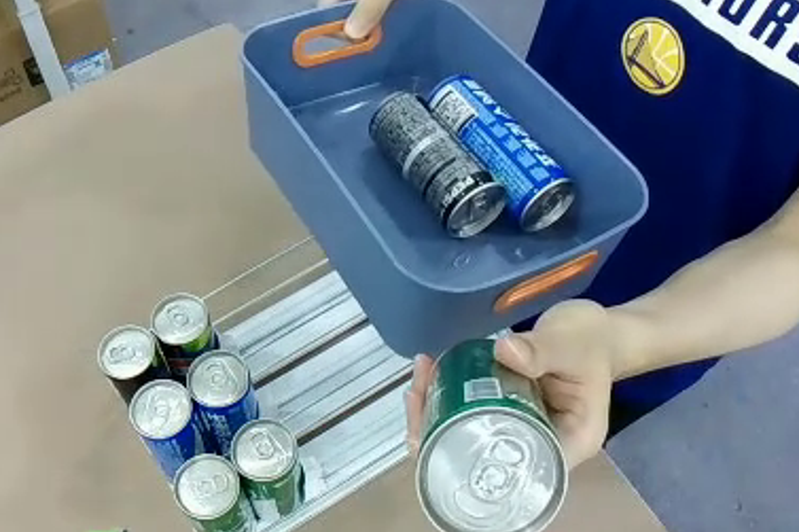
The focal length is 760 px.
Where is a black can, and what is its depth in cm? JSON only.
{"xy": [427, 162], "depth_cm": 52.8}
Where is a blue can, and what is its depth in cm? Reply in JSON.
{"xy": [496, 153], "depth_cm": 53.1}
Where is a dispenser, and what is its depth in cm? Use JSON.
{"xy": [338, 369], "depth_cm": 76.7}
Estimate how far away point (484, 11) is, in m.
2.302
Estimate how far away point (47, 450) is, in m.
0.739
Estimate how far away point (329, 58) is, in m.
0.582
